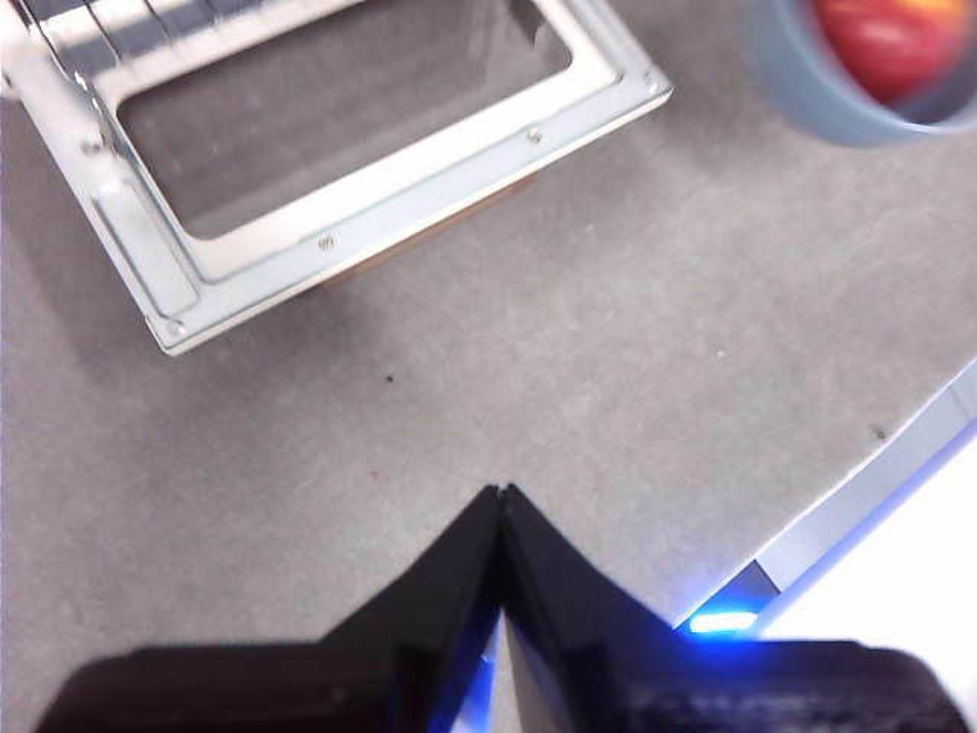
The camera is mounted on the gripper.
The estimated depth of the blue bowl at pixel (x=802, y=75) from the camera is 0.294 meters.
Distance from the claw tips to the apple is estimated at 0.302 meters.
To point right at the blue bowl, I need to shift 0.126 meters right and 0.083 meters up.
